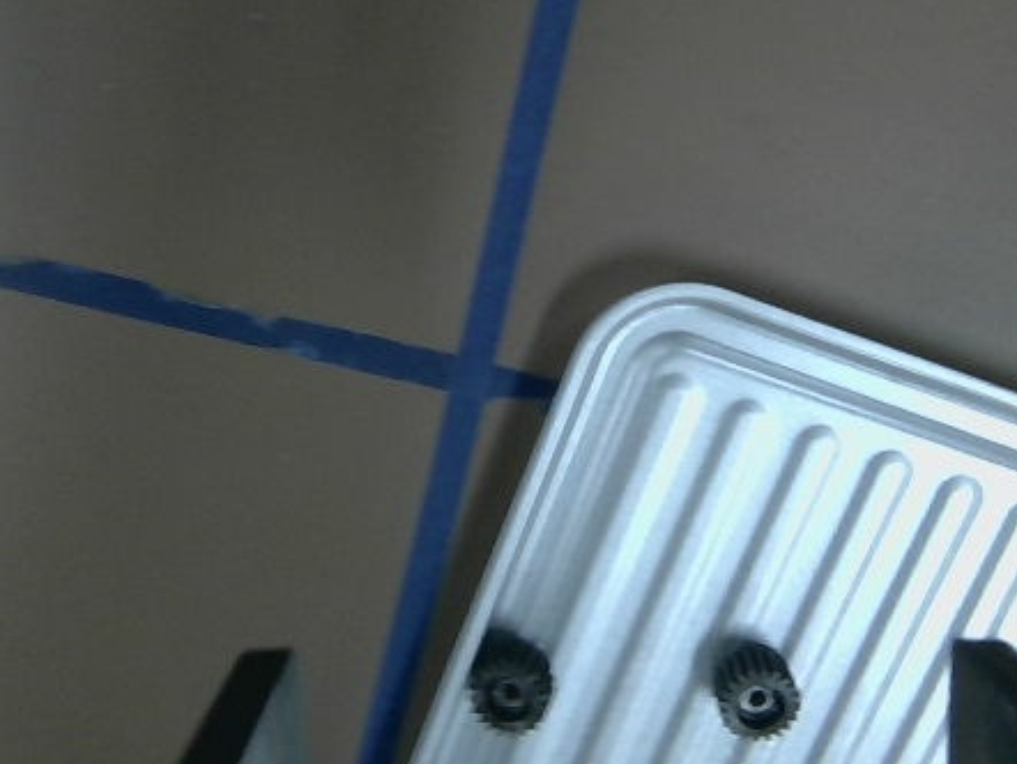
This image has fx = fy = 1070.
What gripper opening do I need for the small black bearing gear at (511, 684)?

The small black bearing gear at (511, 684) is roughly 2.1 cm across.

